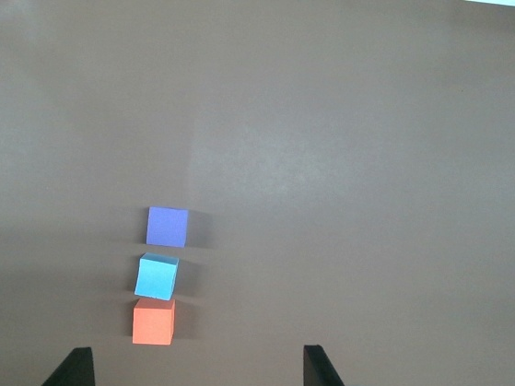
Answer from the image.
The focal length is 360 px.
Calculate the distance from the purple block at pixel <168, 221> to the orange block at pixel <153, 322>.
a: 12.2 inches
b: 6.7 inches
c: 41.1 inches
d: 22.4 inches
b
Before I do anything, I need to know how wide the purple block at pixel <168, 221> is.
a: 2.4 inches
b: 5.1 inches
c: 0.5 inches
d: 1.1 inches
a
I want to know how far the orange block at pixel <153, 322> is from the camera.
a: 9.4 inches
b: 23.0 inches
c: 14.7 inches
b
